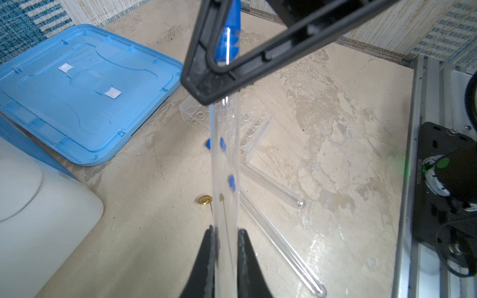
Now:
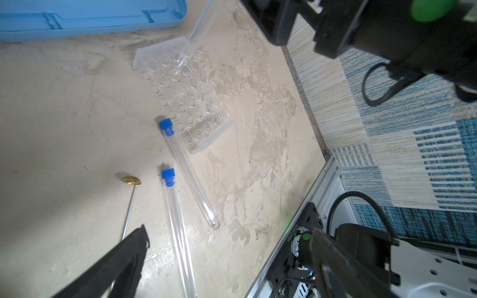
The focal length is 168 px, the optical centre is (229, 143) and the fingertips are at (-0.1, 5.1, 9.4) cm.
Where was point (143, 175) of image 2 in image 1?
[212, 192]
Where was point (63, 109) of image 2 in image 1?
[146, 177]
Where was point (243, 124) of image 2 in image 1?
[275, 104]
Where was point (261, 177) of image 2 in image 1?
[327, 135]
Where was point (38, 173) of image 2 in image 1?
[151, 224]
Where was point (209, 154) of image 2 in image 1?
[257, 147]
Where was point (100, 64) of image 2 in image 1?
[153, 138]
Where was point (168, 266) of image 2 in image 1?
[273, 260]
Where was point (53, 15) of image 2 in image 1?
[121, 130]
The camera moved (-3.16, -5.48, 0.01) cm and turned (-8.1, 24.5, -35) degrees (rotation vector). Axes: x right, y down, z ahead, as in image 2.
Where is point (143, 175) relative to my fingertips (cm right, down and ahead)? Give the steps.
Same point in image 1: (212, 192)
Lens distortion: small
With the camera's turn undone = (212, 192) rotated by (8.1, -24.5, 35) degrees = (114, 130)
Shift in y = 130 - 175 = -45 px
Pixels from centre = 130 - 143 = -13 px
Depth = (focal length * move down - pixels from centre * move ahead) / shift = (168 * (-5.48) - (-13) * 0.01) / (-45) = (-920.64 - (-0.13)) / (-45) = -920.51 / (-45) = 20.5 cm
Right of the camera: about -10.5 cm
Down from the camera: about 3.6 cm
Offset = (right, down, depth) - fingertips = (-10.5, 3.6, 20.5) - (-0.1, 5.1, 9.4) = (-10.4, -1.5, 11.1) cm
If I closed now, would that point be between the fingertips? no
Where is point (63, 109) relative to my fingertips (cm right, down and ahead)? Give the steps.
Same point in image 1: (146, 177)
Lens distortion: small, but non-square pixels can throw off triangulation
Depth: about 16.9 cm
Right of the camera: about -16.7 cm
Down from the camera: about -3.2 cm
Offset = (right, down, depth) - fingertips = (-16.7, -3.2, 16.9) - (-0.1, 5.1, 9.4) = (-16.6, -8.3, 7.5) cm
If I closed now, would that point be between the fingertips? no
